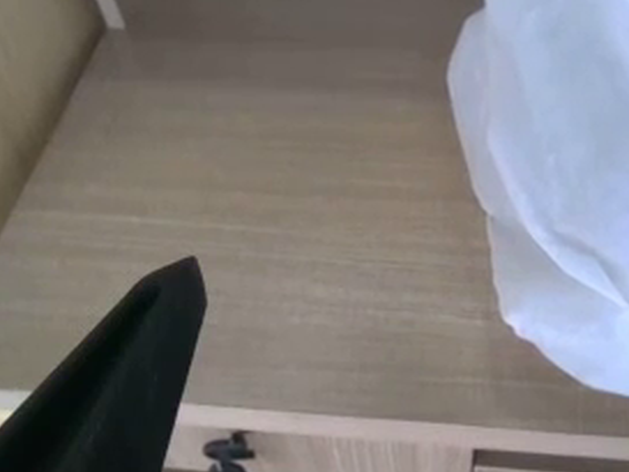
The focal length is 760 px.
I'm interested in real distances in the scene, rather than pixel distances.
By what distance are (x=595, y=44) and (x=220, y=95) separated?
0.936 ft

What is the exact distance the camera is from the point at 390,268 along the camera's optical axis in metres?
0.45

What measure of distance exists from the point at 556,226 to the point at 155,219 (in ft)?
0.82

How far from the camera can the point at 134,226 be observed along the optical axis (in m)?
0.49

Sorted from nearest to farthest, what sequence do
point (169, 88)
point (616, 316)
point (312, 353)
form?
point (616, 316) < point (312, 353) < point (169, 88)

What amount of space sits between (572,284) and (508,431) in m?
0.09

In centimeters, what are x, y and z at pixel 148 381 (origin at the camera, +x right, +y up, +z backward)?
(-2.3, -2.1, -10.9)

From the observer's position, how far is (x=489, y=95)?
0.42 metres

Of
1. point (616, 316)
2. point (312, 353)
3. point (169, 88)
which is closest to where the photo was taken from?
point (616, 316)

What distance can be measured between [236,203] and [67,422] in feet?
1.30

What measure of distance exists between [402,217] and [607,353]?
173 millimetres

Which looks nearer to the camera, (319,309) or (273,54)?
(319,309)

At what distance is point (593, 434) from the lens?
367 mm

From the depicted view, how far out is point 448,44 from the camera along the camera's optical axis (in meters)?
0.58

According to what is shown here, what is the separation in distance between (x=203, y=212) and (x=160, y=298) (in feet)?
1.23

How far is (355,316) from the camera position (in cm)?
42.7

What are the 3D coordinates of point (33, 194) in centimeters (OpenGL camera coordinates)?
(-17.7, 2.4, -51.2)

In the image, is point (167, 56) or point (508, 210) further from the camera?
point (167, 56)

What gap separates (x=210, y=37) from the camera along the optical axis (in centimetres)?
60.4

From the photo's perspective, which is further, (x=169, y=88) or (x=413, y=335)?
(x=169, y=88)

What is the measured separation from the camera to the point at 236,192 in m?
0.50

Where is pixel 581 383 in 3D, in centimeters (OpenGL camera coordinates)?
(13.1, -7.2, -35.3)

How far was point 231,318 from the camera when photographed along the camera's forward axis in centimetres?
43.4
